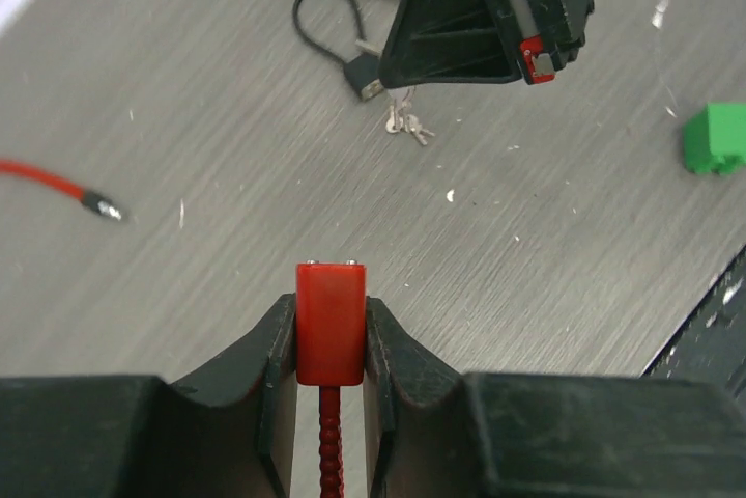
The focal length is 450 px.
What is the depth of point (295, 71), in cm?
42.2
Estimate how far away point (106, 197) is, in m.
0.432
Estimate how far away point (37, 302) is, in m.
0.422
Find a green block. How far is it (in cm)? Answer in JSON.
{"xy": [724, 130], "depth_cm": 31.4}
